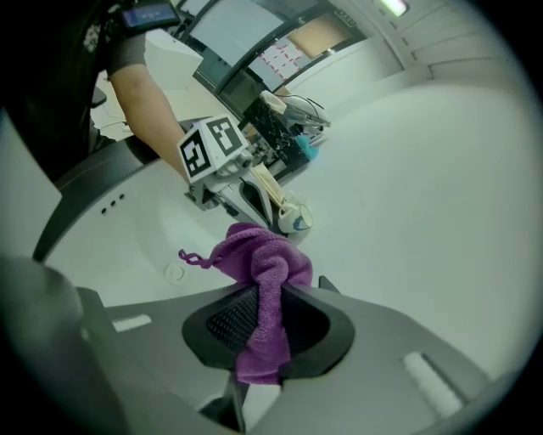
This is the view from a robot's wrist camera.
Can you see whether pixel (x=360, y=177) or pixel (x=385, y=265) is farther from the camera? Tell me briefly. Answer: Farther: pixel (x=360, y=177)
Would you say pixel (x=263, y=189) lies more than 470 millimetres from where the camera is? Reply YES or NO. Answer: NO
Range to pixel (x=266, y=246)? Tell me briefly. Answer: Approximately 99 millimetres.
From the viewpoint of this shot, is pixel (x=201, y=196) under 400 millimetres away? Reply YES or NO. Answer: YES
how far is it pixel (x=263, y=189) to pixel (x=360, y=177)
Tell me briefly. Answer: Roughly 367 millimetres in a straight line.
